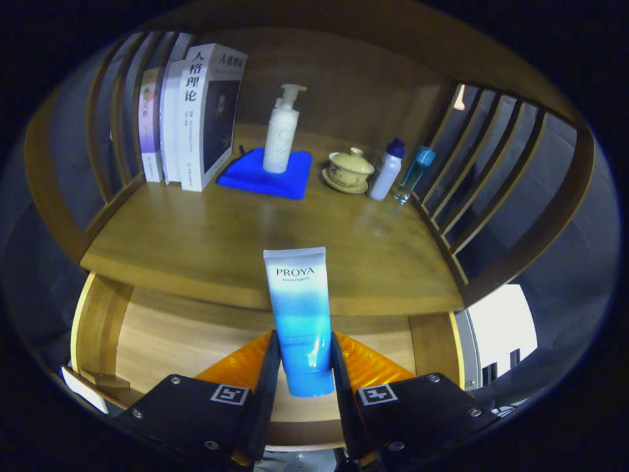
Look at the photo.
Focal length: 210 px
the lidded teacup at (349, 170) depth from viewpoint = 13.0 in
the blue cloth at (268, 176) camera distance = 12.7 in
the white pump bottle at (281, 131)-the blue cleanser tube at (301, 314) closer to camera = the blue cleanser tube
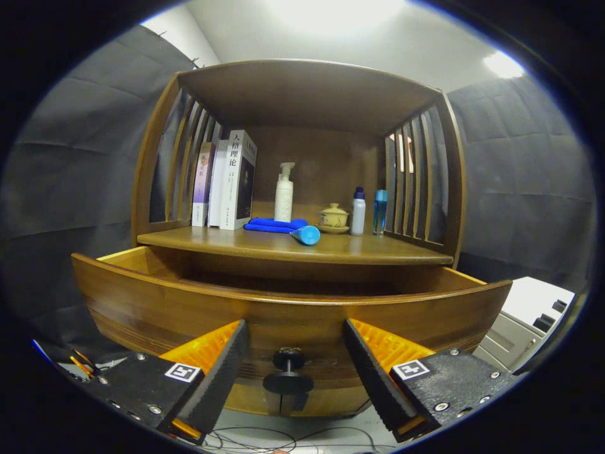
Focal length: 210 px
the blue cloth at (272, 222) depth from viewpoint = 18.5 in
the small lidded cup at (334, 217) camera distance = 19.5 in
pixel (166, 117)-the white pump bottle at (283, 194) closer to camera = pixel (166, 117)
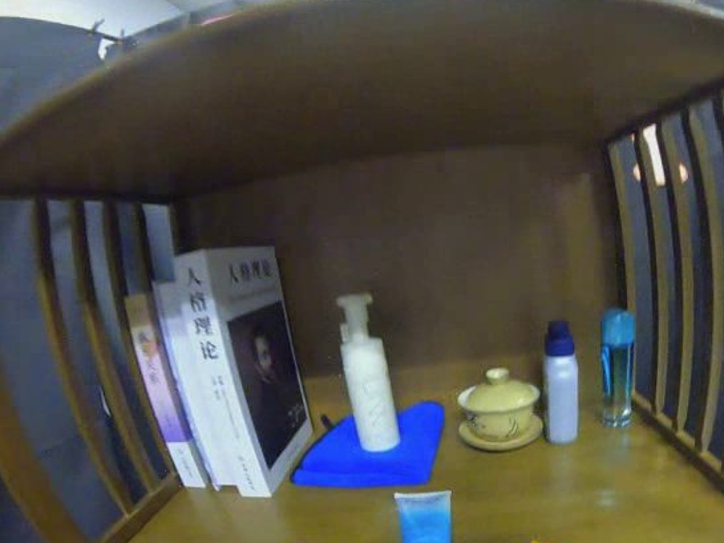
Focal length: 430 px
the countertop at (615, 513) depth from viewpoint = 9.2 in
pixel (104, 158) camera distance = 11.7 in
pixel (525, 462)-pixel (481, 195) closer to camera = pixel (525, 462)
